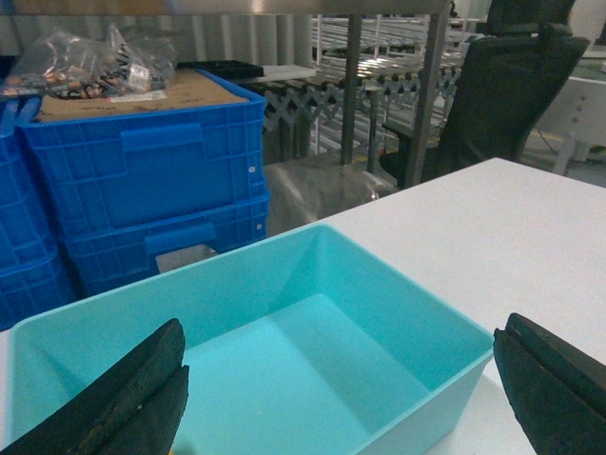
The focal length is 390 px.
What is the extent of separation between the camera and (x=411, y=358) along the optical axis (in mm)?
374

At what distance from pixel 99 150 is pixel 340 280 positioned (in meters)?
0.35

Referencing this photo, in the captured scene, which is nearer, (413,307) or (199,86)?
(413,307)

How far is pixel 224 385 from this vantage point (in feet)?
1.23

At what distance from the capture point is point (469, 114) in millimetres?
1298

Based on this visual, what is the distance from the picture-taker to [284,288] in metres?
0.46

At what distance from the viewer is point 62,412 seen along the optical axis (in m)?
0.07

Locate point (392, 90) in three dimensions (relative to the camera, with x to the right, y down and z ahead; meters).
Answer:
(0.468, -0.715, 2.020)

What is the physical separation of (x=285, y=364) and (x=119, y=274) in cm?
33.1

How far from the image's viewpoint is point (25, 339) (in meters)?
0.31

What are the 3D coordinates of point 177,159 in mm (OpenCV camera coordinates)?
(-180, -98, 560)

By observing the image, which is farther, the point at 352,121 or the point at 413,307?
the point at 352,121

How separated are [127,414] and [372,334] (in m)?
0.37

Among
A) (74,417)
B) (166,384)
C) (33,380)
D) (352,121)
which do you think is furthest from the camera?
(352,121)

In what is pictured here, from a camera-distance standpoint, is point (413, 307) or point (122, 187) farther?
point (122, 187)

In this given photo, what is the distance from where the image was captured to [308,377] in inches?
14.99

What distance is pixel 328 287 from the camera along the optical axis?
0.47 m

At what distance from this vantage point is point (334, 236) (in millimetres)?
438

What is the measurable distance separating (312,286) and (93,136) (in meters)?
0.34

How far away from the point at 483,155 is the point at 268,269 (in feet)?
4.10

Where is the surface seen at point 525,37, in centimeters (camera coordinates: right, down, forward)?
(67.9, -58.0, 116.7)

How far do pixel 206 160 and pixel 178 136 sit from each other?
0.06 m

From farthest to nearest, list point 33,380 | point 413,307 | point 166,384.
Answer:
point 413,307
point 33,380
point 166,384
